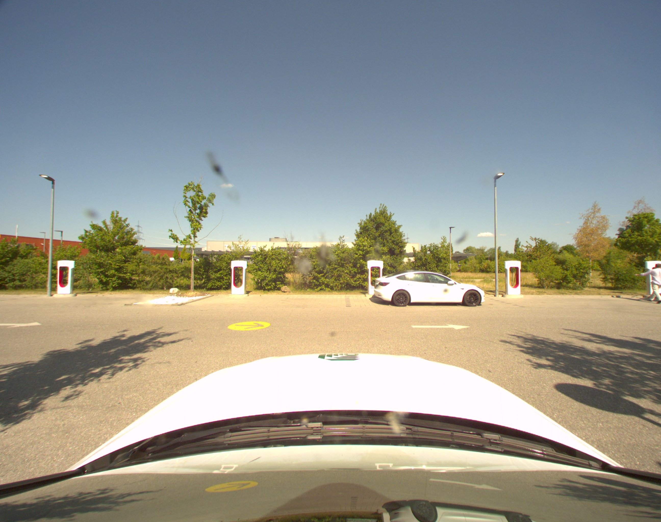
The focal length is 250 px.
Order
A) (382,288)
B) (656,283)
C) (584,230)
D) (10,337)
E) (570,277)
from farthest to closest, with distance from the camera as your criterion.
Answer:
(584,230)
(570,277)
(656,283)
(382,288)
(10,337)

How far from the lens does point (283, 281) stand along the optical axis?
50.8 feet

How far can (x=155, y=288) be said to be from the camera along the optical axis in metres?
15.7

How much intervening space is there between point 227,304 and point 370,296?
21.7 feet

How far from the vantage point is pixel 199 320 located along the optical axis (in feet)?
23.2

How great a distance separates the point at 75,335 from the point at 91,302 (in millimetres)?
7409

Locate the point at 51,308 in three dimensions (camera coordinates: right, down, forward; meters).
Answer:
(-10.86, 1.84, 9.49)

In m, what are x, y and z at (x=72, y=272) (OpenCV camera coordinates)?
(-16.36, 0.79, 15.41)

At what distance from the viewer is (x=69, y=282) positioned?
15718 mm

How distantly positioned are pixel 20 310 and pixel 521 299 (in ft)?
66.1

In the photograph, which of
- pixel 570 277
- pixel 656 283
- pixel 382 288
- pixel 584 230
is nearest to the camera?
pixel 382 288

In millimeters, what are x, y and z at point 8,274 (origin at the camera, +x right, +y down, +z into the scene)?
(-20068, 882, 15185)

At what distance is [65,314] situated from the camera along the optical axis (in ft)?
26.5

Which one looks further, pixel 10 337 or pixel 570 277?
pixel 570 277

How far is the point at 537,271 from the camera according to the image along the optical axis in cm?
1507

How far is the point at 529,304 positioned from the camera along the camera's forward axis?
10.3m

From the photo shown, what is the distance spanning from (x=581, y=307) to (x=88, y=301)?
2069 cm

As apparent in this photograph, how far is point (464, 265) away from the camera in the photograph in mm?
35028

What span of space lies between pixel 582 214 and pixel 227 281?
140 feet

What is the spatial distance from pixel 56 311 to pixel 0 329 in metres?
3.37

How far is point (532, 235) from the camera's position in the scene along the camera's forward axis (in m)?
36.7

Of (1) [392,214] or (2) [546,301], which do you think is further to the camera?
(1) [392,214]
